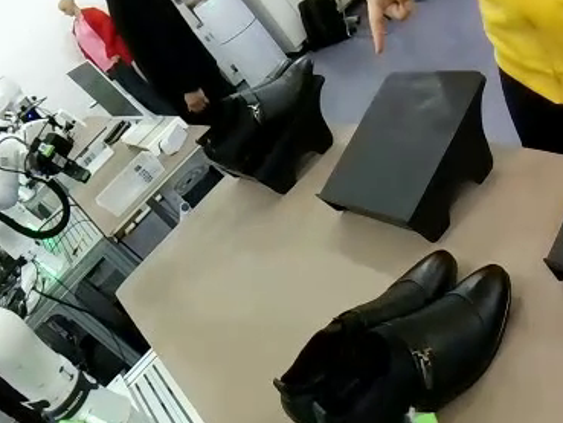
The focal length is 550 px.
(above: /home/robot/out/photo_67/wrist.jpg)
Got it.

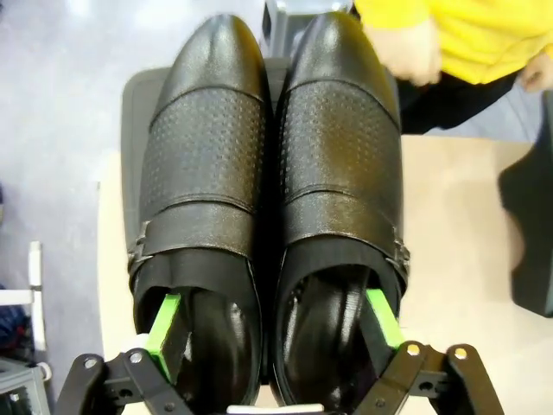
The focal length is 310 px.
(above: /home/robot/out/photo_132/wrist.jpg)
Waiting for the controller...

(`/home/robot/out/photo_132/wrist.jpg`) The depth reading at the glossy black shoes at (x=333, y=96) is 0.151 meters.
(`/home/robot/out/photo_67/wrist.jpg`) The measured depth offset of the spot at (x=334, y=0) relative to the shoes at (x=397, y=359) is 3.535 meters.
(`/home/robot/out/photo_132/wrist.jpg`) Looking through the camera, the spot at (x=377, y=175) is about 0.140 meters away.
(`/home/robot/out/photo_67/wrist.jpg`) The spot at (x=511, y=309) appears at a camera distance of 0.577 meters.
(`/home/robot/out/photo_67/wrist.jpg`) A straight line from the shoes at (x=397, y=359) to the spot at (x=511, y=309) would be 0.164 meters long.
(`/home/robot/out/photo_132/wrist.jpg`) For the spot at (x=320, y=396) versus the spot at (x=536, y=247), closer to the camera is the spot at (x=320, y=396).
